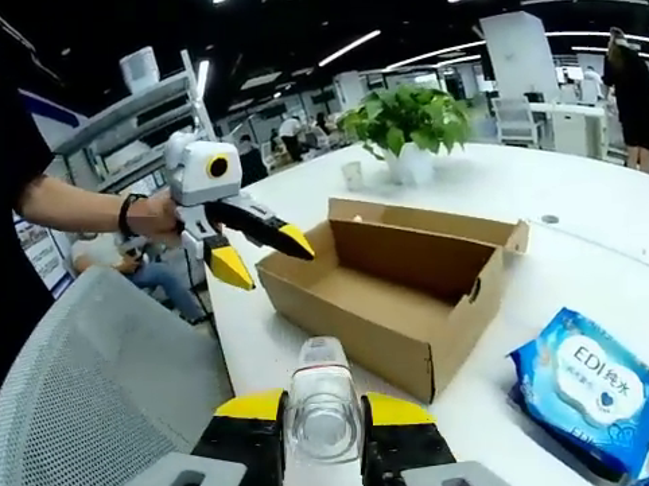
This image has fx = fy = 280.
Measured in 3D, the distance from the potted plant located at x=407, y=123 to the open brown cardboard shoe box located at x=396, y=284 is 0.49 m.
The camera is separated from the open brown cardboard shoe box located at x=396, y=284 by 0.41 m.
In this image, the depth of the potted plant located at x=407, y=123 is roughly 0.69 m.
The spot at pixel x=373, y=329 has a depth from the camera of 0.24 m.
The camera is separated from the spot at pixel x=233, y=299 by 0.52 m.
